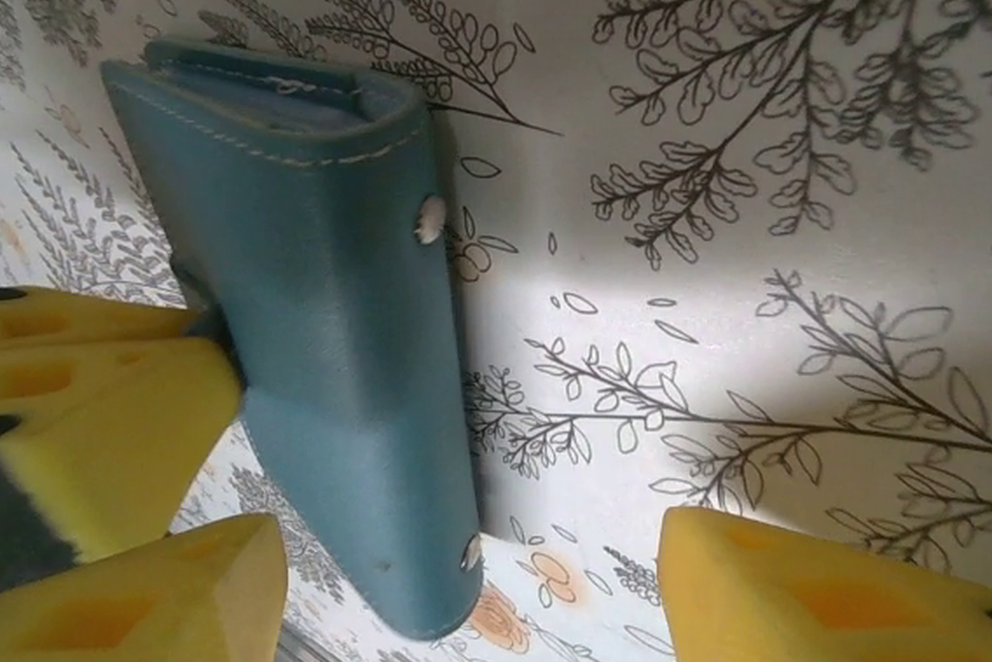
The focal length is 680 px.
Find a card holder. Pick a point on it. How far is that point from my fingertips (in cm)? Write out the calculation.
Where the fingertips would meet: at (473, 540), depth ≈ 9.3 cm
Card holder: at (337, 317), depth ≈ 9.1 cm
Ahead = object depth - fingertip depth = 9.1 - 9.3 = -0.2 cm
Right of the fingertips ≈ -1.8 cm
Down from the fingertips ≈ -3.1 cm
Straight-line distance = sqrt(ahead^2 + right^2 + down^2) = sqrt((-0.2)^2 + (-1.8)^2 + (-3.1)^2) = 3.6 cm
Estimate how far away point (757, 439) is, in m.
0.089
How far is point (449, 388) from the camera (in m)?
0.107
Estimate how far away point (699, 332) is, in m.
0.086
